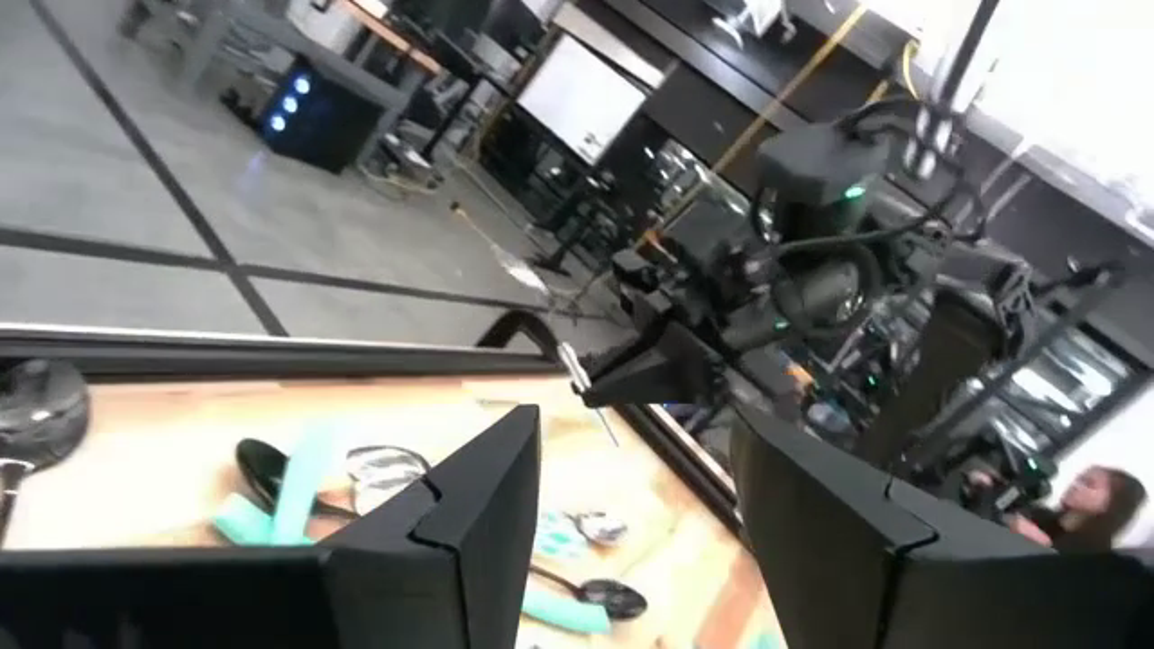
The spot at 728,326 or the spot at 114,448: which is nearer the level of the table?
spot at 114,448

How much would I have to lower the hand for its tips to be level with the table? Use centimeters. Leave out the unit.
22.8

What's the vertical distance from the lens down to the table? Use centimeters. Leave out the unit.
26.5

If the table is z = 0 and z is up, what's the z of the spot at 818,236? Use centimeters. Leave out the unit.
30.2

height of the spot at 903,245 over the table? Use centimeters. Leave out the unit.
33.7

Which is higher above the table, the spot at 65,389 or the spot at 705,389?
spot at 705,389

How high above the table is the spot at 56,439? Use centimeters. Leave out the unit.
1.5

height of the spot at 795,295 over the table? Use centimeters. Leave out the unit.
26.7

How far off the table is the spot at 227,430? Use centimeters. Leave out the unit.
0.0

